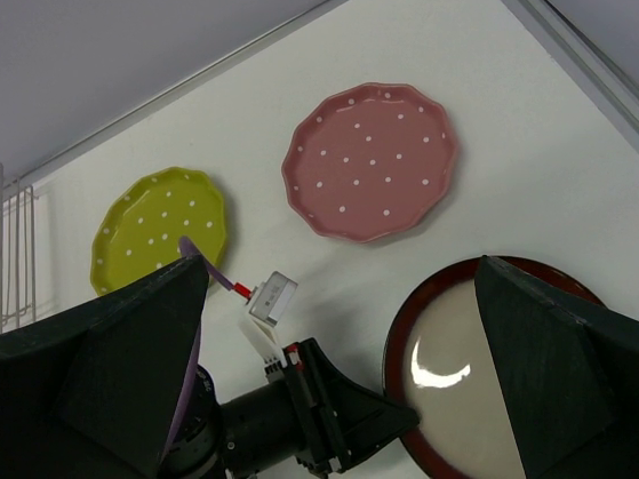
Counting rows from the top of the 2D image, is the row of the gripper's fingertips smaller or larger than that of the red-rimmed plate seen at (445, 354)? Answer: Smaller.
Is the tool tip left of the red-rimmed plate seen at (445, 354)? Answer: Yes.
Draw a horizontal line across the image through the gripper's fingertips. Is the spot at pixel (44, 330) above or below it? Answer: Below.
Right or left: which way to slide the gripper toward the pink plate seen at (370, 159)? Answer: Right.
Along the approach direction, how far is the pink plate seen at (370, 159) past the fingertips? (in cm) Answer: 28.5 centimetres.
